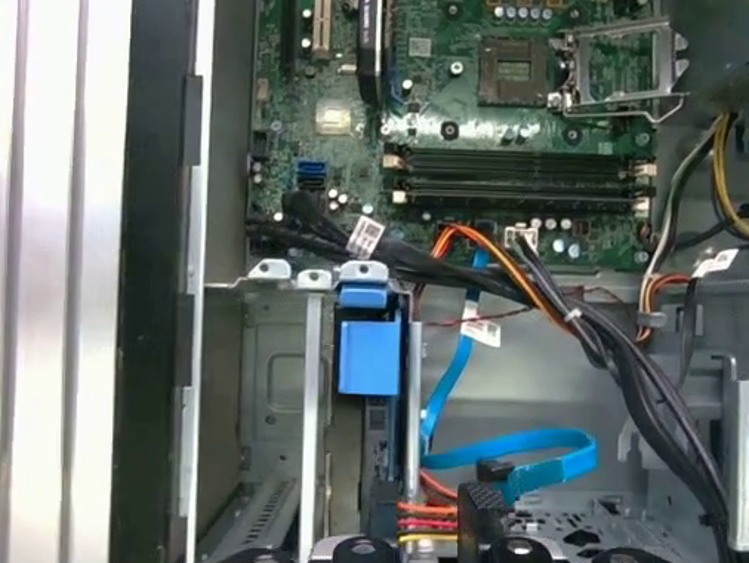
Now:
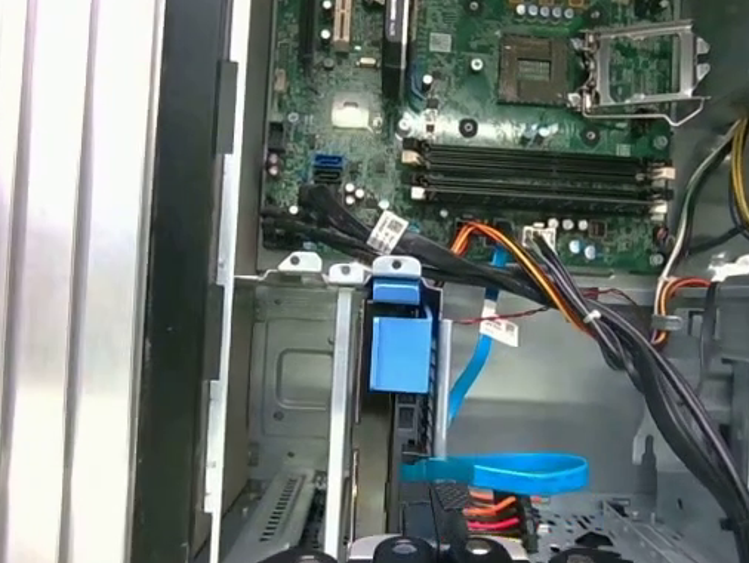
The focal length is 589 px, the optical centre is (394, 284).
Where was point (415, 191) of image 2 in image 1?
[396, 195]
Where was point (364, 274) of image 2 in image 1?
[332, 280]
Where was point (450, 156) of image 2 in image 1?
[433, 159]
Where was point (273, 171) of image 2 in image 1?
[257, 179]
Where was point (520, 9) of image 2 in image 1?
[498, 11]
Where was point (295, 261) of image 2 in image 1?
[264, 268]
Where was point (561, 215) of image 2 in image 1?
[544, 215]
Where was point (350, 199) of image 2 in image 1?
[333, 204]
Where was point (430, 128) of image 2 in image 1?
[411, 132]
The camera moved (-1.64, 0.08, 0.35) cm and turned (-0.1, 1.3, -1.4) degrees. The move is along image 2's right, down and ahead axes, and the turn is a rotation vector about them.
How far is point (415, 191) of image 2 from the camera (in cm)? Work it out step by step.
Same point in image 1: (396, 195)
Lens distortion: small
Corrected for the turn = (396, 195) rotated by (0.1, -1.3, 1.4) degrees = (385, 194)
Parallax in x = 385 - 415 = -30 px
Pixels from centre = 385 - 394 = -9 px
Depth = (focal length * move right - pixels from centre * move ahead) / parallax = (589 * (-1.64) - (-9) * 0.35) / (-30) = (-965.96 - (-3.15)) / (-30) = -962.81 / (-30) = 32.1 cm
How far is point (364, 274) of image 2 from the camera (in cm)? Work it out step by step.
Same point in image 1: (332, 280)
Lens distortion: small
Corrected for the turn = (332, 280) rotated by (0.1, -1.3, 1.4) degrees = (319, 277)
Parallax in x = 319 - 364 = -45 px
Pixels from centre = 319 - 394 = -75 px
Depth = (focal length * move right - pixels from centre * move ahead) / parallax = (589 * (-1.64) - (-75) * 0.35) / (-45) = (-965.96 - (-26.25)) / (-45) = -939.71 / (-45) = 20.9 cm
